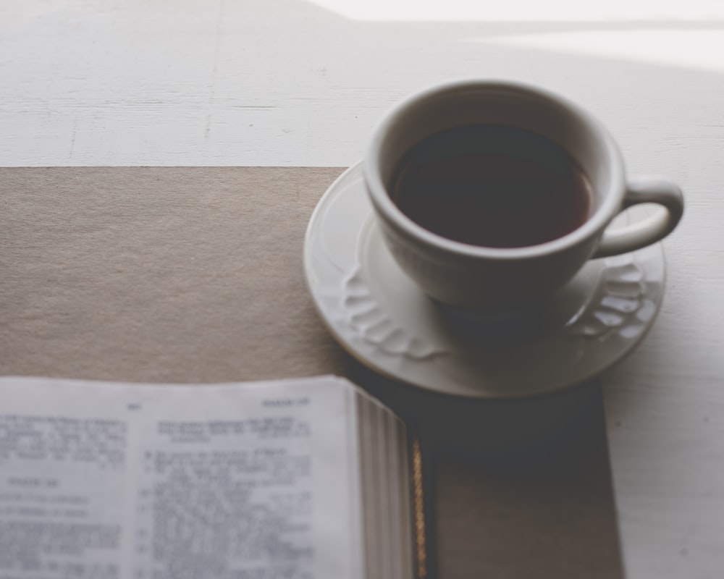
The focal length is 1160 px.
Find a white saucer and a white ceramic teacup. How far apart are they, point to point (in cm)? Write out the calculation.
White saucer: at (463, 337), depth ≈ 45.8 cm
White ceramic teacup: at (518, 263), depth ≈ 40.7 cm
Offset in the image plane ≈ 3.2 cm
Depth offset = 45.8 − 40.7 = 5.1 cm
Straight-line distance = √(offset in the image plane² + depth offset²) = √(3.2² + 5.1²) = 6.0 cm
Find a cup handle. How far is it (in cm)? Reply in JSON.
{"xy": [647, 224], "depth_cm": 44.4}
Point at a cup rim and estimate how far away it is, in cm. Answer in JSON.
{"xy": [482, 250], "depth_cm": 40.9}
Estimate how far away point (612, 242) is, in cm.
44.0
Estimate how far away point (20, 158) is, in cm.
54.8
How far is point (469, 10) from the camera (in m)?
0.600
